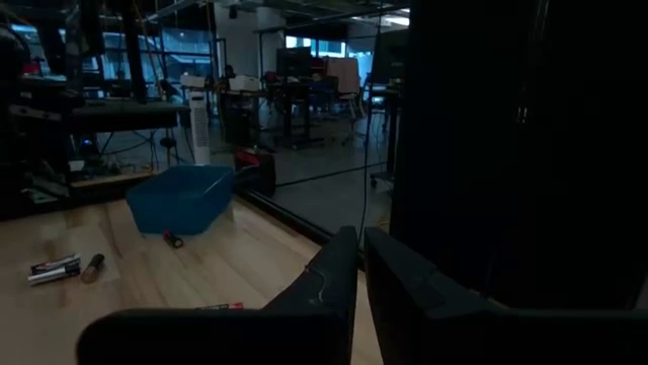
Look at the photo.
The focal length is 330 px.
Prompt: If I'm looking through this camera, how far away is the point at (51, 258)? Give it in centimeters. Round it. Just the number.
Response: 45

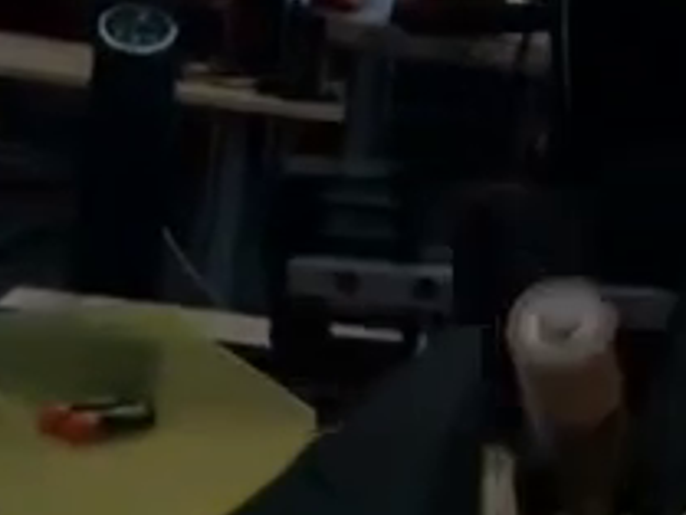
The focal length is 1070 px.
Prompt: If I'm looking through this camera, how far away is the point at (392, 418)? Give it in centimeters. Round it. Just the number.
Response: 8

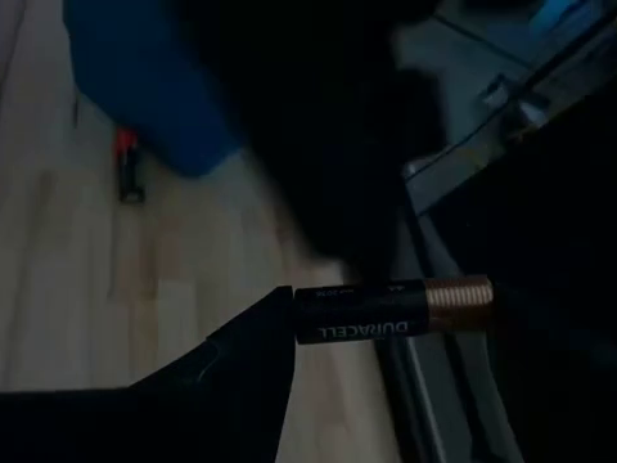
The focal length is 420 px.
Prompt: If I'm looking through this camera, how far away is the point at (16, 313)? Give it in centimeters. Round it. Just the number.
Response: 22

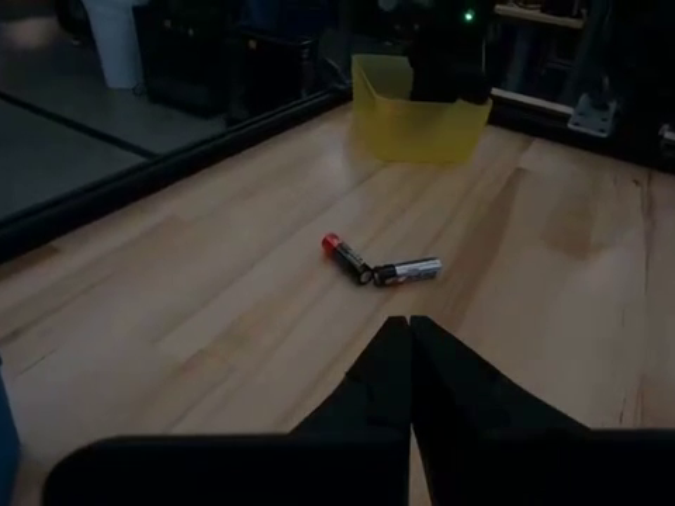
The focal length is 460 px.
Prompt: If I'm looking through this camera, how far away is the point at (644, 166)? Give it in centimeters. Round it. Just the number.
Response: 53

